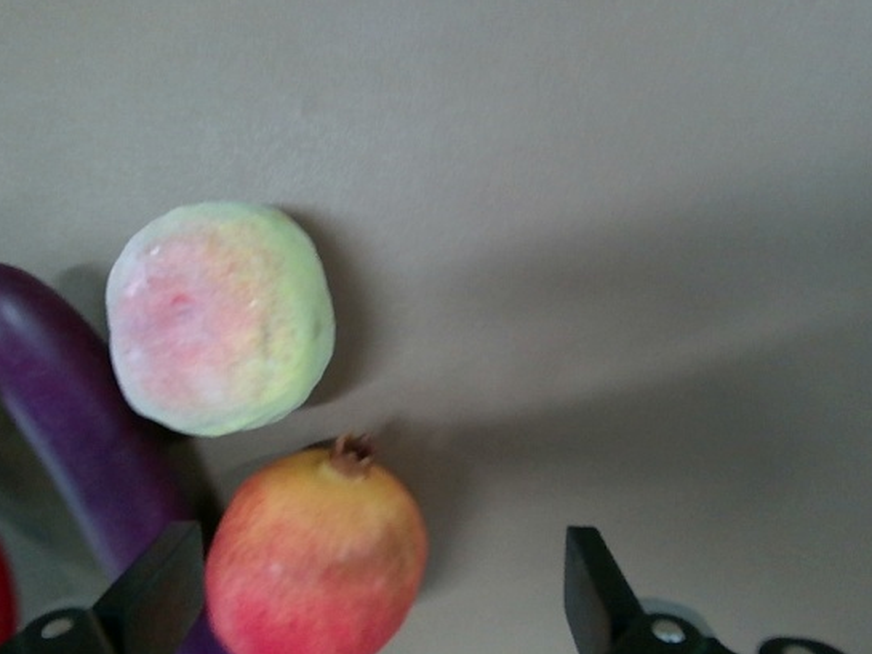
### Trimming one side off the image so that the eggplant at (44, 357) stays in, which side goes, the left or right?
right

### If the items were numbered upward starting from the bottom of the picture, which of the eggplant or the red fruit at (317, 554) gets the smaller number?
the red fruit

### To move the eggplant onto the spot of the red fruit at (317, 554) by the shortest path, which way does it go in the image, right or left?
right

